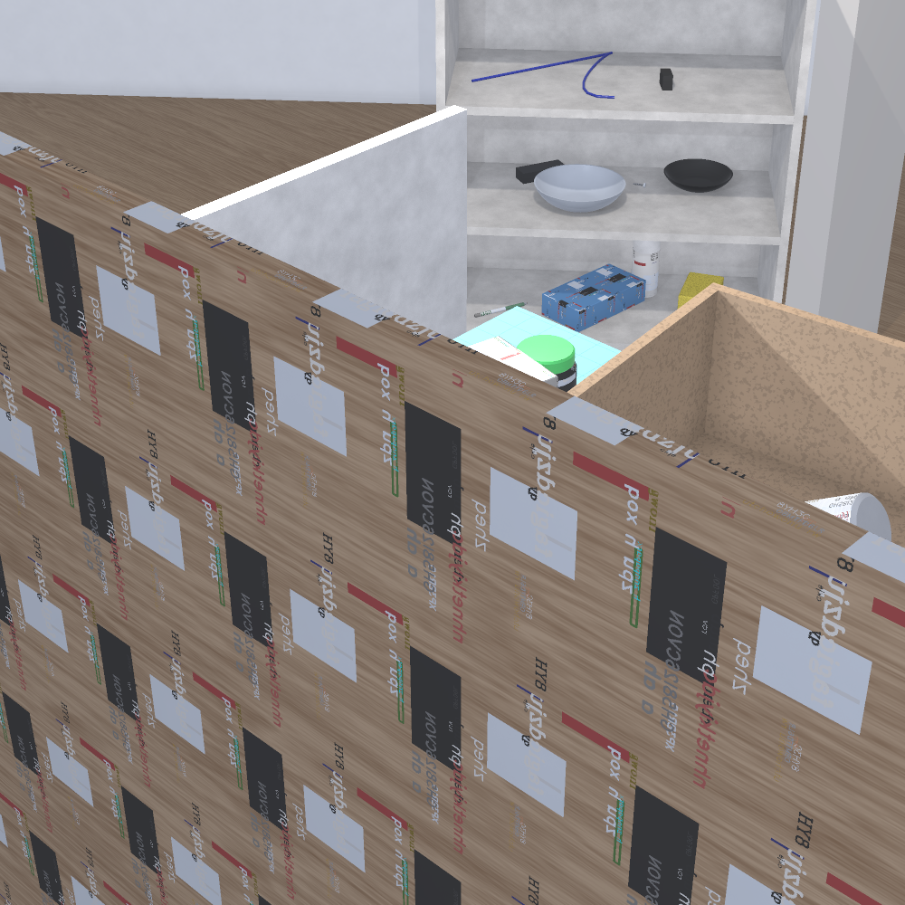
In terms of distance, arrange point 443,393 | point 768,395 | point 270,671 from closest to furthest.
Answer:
1. point 443,393
2. point 270,671
3. point 768,395

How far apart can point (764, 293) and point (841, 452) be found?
172.9 cm

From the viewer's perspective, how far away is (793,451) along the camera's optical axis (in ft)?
5.608

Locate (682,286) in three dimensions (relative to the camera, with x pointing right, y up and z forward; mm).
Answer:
(461, 333, 3392)

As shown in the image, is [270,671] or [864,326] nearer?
[270,671]

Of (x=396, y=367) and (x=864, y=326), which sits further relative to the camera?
(x=864, y=326)

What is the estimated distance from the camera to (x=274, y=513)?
952 millimetres

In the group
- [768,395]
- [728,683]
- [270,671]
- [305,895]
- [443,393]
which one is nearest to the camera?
[728,683]

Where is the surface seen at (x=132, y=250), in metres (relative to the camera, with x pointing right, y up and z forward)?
(-0.178, 0.113, 0.944)

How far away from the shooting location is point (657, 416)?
166.0 cm

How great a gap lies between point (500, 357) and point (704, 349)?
251 millimetres

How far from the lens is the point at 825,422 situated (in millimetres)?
1669

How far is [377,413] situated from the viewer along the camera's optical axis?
846 millimetres

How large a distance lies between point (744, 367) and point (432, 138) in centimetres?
47.4

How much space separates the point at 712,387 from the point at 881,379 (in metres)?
0.190

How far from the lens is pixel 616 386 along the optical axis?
156.5cm

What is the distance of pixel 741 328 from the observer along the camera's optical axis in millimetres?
1680

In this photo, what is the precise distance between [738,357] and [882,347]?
0.524ft

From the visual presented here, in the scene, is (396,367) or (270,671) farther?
(270,671)

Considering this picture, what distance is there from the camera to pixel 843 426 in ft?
5.441

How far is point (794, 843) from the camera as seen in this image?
758mm

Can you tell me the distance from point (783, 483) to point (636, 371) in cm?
21.5

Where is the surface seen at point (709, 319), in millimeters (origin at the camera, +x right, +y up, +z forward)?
(255, 133, 1683)
